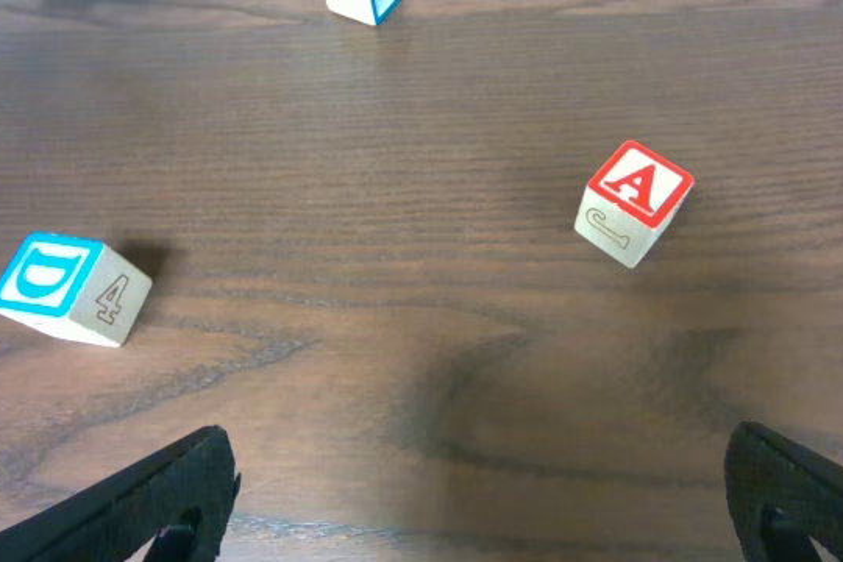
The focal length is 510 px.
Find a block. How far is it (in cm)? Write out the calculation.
Location: (72, 289)
Edge pixels: (51, 334), (91, 241)
Apparent size = √((91 - 51)² + (334 - 241)²) = 101 px
Physical size ≈ 3.6 cm
Depth = focal length · physical size / apparent size = 510 · 3.6 / 101 = 18.2 cm
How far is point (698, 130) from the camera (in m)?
0.231
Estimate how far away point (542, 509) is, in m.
0.164
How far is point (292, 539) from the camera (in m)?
0.161
